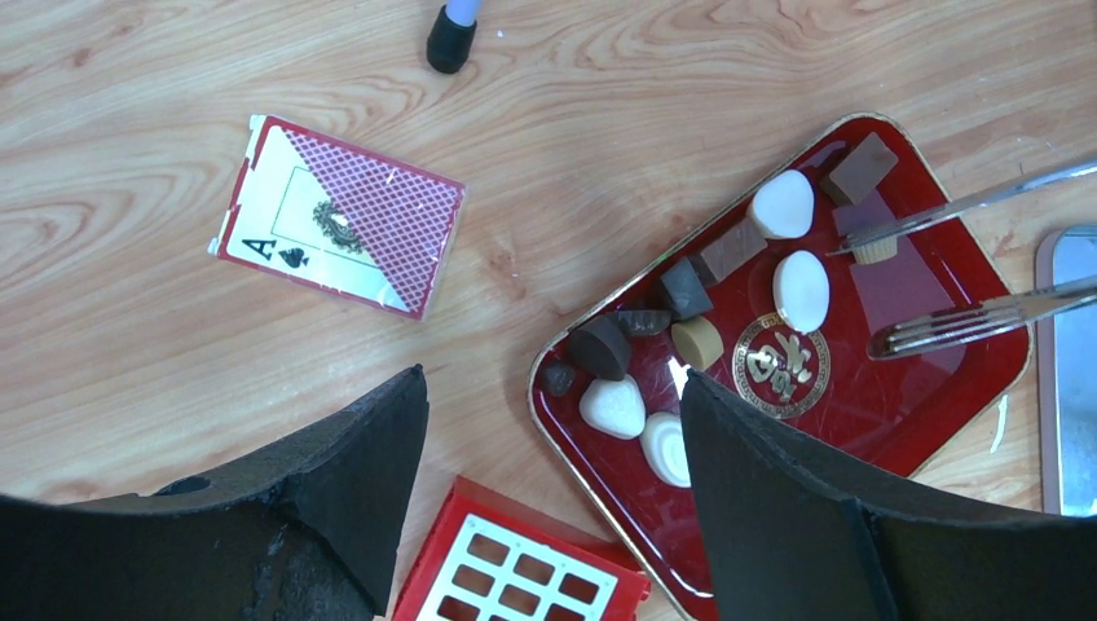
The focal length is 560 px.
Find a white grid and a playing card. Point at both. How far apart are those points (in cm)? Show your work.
White grid: at (519, 544), depth: about 23.8 cm
Playing card: at (340, 219), depth: about 24.1 cm
Difference across the image: about 15.9 cm
Depth difference = 24.1 - 23.8 = 0.3 cm
Straight-line distance = sqrt(difference across the image^2 + depth difference^2) = sqrt(15.9^2 + 0.3^2) = 15.9 cm
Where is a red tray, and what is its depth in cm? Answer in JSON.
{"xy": [885, 410], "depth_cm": 29.9}
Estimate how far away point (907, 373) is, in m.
0.30
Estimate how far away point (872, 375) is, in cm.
29.8
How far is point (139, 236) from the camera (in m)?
0.25
